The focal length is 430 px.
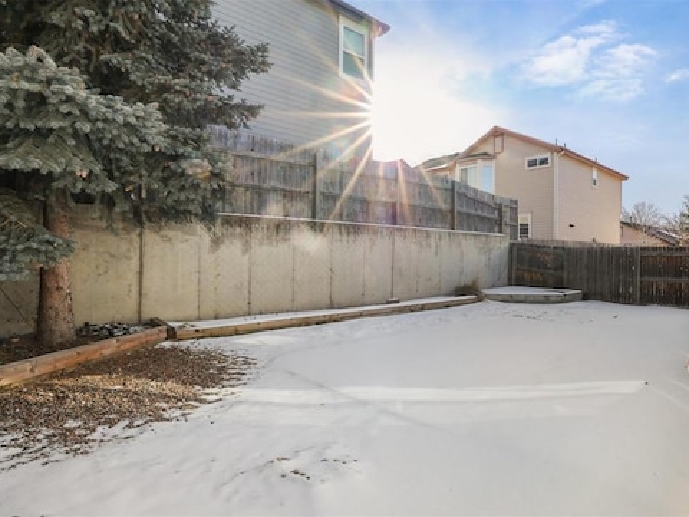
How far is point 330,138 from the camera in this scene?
10251mm

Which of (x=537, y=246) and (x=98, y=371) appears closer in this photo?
(x=98, y=371)

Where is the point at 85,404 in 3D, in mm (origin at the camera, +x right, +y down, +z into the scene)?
(-1741, 989, 3078)

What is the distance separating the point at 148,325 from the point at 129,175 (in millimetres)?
2100

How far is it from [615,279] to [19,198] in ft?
33.1

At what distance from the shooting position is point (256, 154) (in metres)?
6.82

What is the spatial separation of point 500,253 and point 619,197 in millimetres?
12532

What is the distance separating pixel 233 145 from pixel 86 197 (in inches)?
88.3

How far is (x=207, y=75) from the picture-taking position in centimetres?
481

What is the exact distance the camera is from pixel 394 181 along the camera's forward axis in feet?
27.6

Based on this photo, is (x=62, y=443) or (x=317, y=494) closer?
(x=317, y=494)

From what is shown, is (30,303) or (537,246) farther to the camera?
(537,246)

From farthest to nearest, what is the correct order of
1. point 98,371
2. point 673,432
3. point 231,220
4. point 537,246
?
1. point 537,246
2. point 231,220
3. point 98,371
4. point 673,432

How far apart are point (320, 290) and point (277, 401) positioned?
157 inches

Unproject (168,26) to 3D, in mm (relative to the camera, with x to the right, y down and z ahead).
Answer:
(-1817, -2430, 4664)

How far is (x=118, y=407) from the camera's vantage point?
3.04 metres

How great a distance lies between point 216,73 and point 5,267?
2801 millimetres

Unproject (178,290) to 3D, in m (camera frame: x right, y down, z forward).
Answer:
(-2.15, 0.42, 5.83)

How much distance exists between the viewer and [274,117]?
30.2ft

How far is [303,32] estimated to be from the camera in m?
9.68

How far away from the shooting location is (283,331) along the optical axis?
588 centimetres

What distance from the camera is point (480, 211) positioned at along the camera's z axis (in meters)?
10.4

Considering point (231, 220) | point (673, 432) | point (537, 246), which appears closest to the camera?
point (673, 432)
